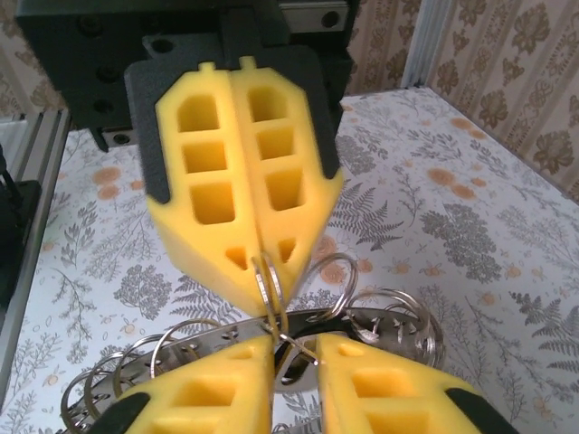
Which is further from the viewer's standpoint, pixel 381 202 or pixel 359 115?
pixel 359 115

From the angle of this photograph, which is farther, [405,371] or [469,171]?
[469,171]

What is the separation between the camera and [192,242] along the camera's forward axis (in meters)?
0.083

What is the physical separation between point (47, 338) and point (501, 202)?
576mm

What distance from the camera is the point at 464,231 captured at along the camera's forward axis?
1.493 feet

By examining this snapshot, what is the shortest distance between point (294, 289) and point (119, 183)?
1.580 feet

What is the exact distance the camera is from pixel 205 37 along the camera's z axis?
10.2 centimetres

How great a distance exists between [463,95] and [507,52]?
12.2 cm

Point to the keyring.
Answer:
(371, 324)

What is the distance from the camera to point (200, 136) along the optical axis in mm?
88

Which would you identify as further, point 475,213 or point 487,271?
point 475,213

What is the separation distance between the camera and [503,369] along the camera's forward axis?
329 millimetres

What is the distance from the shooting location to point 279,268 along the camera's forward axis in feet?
0.285

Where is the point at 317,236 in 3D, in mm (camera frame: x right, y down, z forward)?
(7, 5, 92)

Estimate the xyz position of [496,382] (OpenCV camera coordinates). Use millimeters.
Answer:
(188, 152, 321)

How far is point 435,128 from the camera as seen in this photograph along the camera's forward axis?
2.082ft

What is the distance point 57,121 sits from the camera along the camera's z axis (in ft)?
2.026

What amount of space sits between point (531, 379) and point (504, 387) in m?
0.030
